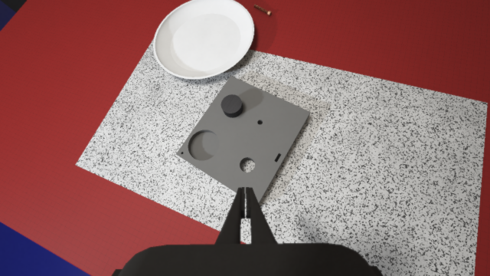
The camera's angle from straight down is 21°.
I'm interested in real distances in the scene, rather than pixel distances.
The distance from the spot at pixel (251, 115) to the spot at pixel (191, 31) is 24.6 centimeters.
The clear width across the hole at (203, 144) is 5.3 centimeters.
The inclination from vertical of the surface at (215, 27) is 90°.
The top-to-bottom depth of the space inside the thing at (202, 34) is 1.7 centimeters.
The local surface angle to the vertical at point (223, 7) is 60°.
